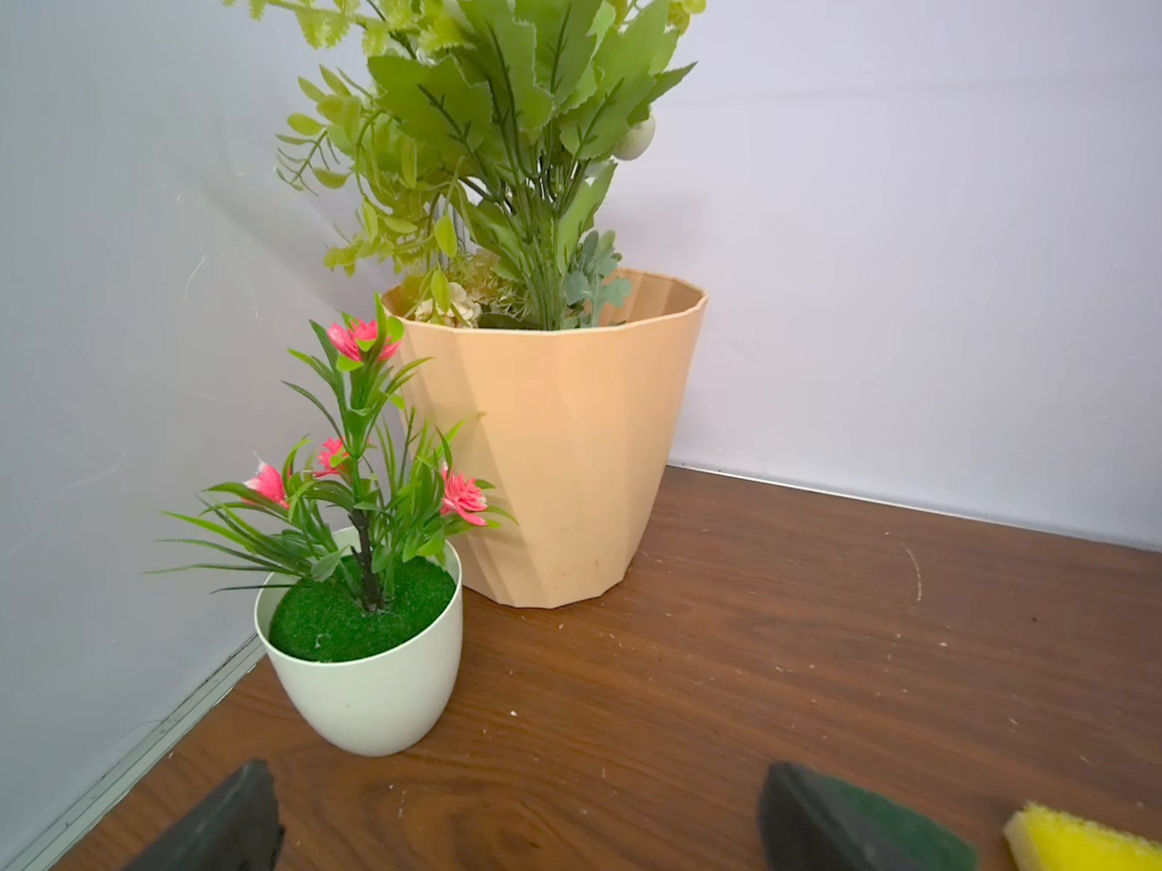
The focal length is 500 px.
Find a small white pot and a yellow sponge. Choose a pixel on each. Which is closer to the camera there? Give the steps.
Small white pot: at (372, 702), depth ~ 22.6 cm
Yellow sponge: at (1072, 855), depth ~ 20.3 cm
Compare the depths: 20.3 < 22.6
Answer: yellow sponge
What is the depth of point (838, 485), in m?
0.478
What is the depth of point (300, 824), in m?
0.240
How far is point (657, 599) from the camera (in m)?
0.357
